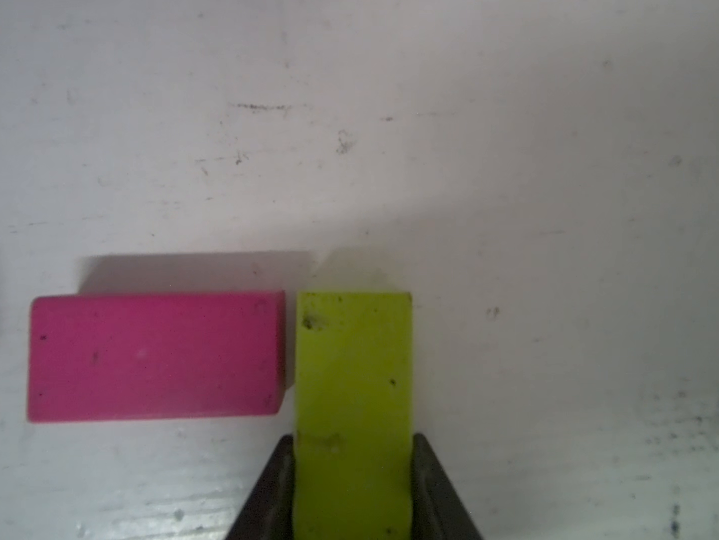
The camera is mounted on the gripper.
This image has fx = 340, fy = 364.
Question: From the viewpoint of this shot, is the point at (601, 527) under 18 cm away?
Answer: yes

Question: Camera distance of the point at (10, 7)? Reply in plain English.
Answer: The depth is 9.4 cm.

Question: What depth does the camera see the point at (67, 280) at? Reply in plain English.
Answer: Estimated at 9.4 cm.

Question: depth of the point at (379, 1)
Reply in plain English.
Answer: Around 10.3 cm.

